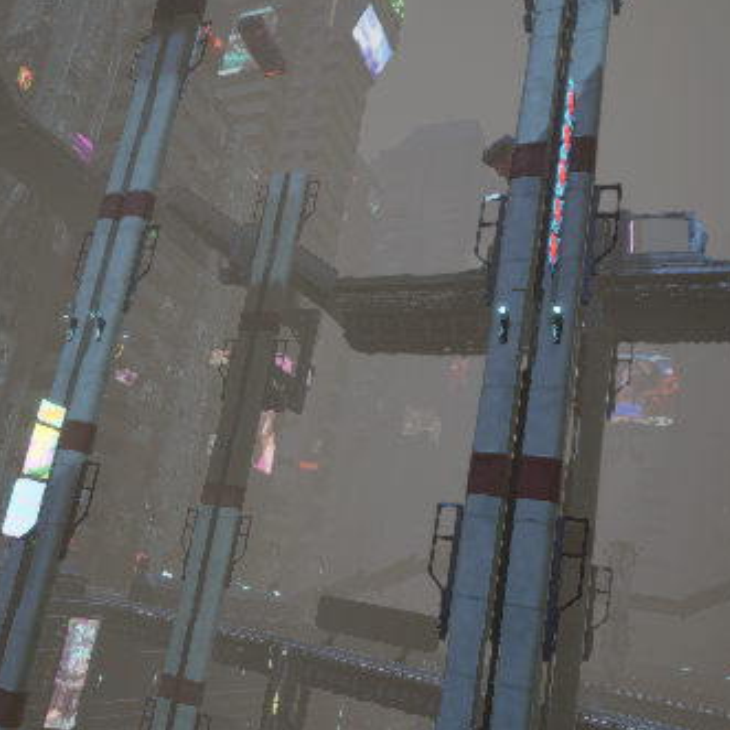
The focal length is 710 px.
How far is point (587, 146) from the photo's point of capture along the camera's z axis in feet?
66.7

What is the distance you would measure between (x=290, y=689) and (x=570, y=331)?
2902 cm

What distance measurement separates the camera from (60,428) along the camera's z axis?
76.4 ft

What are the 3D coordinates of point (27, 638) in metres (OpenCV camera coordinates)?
(-10.94, 8.88, 21.13)

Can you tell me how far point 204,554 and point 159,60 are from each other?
21.3 metres

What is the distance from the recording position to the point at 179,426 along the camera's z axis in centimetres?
6830

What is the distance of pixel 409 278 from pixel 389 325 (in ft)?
8.14

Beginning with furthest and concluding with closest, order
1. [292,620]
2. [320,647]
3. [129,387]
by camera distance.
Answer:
[292,620] > [129,387] > [320,647]

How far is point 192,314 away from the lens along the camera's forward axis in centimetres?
6656

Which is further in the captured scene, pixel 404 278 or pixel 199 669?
pixel 404 278

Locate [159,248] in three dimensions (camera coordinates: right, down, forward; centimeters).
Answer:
(-1818, -994, 6149)

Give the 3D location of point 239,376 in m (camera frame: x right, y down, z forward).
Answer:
(-6.45, 0.70, 35.09)

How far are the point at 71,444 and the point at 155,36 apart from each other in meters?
17.1

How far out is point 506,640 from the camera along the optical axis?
1631 centimetres

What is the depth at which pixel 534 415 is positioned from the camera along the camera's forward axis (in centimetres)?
1809

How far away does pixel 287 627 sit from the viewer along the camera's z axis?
208 ft

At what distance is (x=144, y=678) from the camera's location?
148 ft

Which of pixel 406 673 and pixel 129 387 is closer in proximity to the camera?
pixel 406 673

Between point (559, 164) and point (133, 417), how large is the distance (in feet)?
158

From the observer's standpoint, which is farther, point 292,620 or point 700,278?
point 292,620

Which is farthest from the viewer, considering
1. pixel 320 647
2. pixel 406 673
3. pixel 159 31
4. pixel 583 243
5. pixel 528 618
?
pixel 320 647

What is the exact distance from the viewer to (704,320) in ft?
105

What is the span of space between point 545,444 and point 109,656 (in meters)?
35.8
